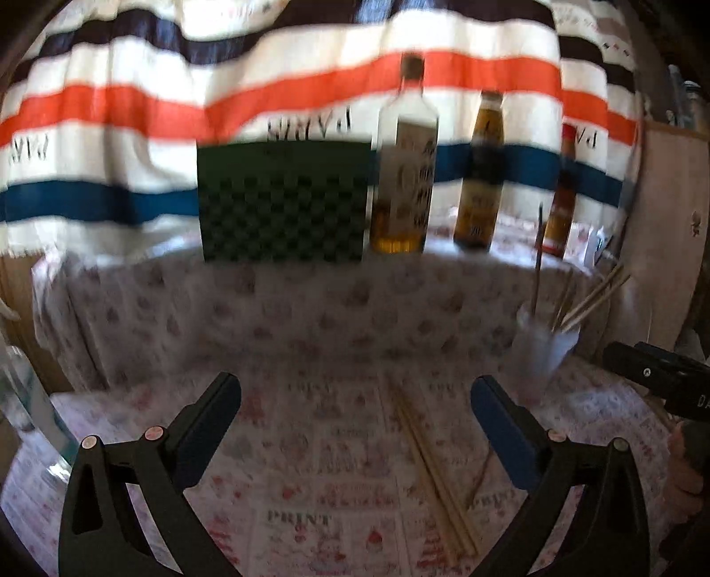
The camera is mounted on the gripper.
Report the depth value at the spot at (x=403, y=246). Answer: 326 mm
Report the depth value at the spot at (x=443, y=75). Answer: 258 mm
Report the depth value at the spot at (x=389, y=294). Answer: 332 mm
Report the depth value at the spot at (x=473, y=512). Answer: 167 mm
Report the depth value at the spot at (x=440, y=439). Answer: 251 mm
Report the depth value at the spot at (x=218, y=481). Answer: 184 mm
